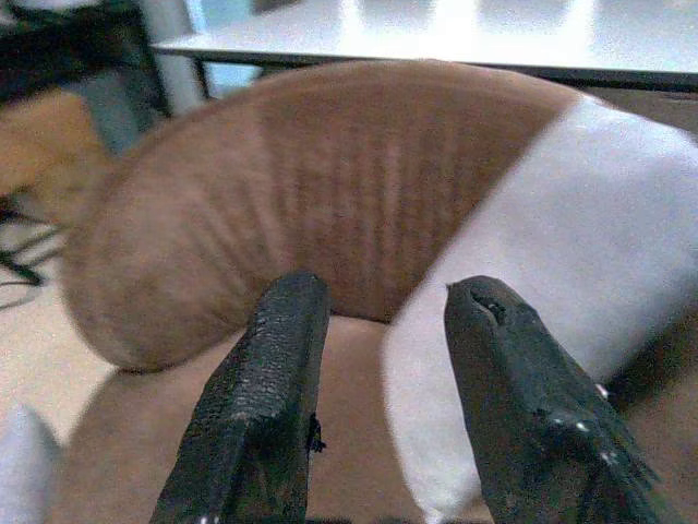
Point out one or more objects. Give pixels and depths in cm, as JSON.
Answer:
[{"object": "pillow", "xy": [545, 294], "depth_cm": 36.4}]

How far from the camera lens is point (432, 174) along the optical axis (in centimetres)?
60.0

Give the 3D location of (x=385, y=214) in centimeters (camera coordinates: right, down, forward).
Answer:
(4.5, -6.5, 63.3)

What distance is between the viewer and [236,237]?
0.660 metres

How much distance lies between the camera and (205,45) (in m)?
0.901

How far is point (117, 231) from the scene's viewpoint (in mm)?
586

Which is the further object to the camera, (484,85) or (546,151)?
(484,85)

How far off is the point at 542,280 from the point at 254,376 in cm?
34.9

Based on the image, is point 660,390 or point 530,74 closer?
point 660,390

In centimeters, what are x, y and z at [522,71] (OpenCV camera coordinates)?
(24.6, -27.4, 64.6)

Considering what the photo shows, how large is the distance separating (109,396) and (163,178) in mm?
321

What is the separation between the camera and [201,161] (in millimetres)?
632

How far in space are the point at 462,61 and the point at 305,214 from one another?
13.00 inches

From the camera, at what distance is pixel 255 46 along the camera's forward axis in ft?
2.835

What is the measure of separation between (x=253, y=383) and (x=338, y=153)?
0.600m

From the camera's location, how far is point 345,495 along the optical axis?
0.482 meters

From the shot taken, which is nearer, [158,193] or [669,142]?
[669,142]

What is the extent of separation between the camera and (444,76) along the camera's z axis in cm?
61.5
